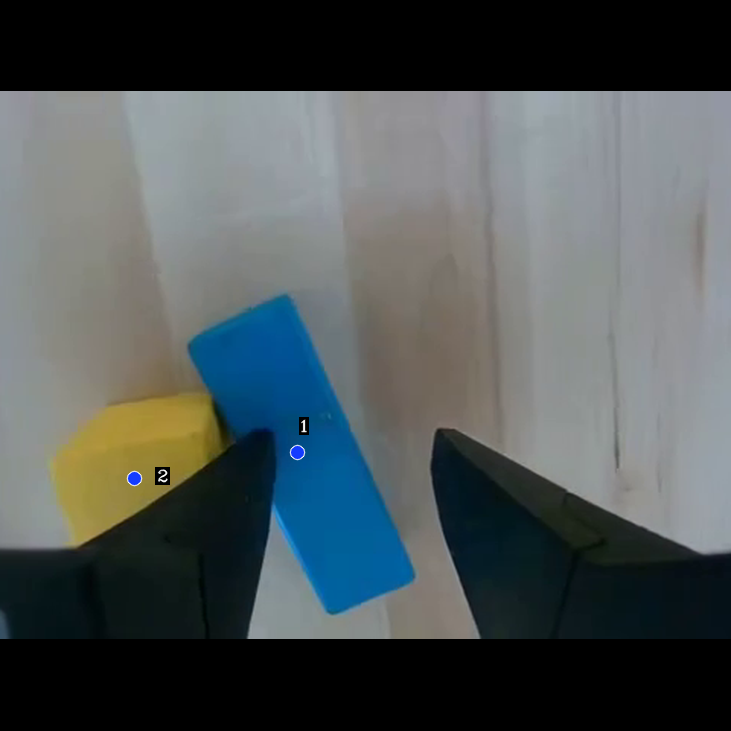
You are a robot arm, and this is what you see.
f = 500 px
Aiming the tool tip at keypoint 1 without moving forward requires 1.3 centimeters left and 0.1 centimeters up.
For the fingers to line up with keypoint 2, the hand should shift 4.3 centimeters left.
